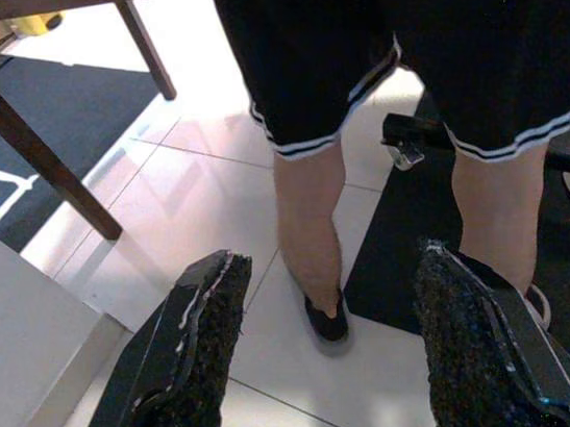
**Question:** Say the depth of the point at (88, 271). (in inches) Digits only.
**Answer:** 41.6

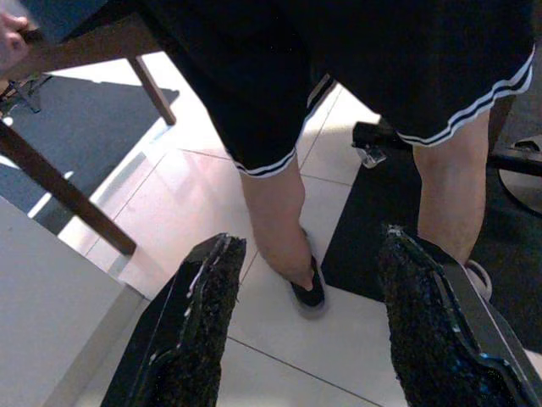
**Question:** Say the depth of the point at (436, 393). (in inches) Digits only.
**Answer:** 2.8

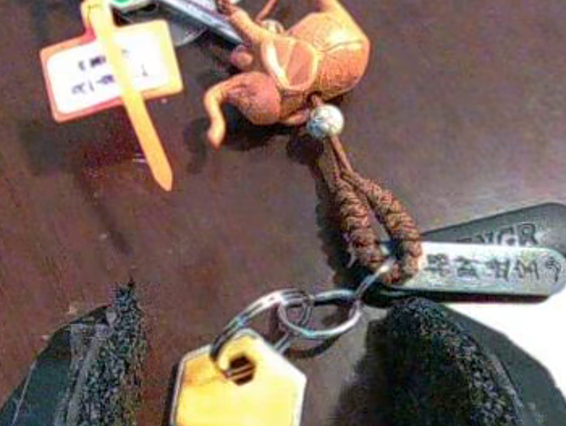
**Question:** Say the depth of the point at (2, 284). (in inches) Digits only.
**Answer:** 4.5

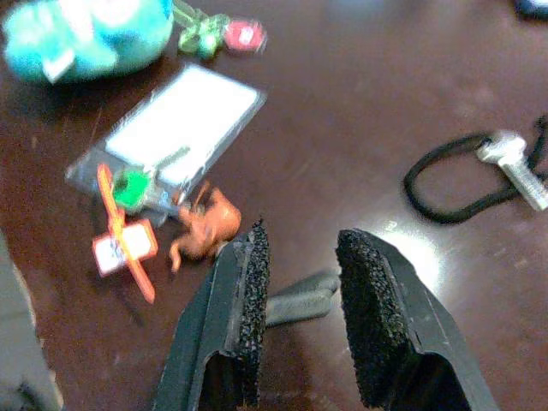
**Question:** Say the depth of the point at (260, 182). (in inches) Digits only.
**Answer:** 6.7

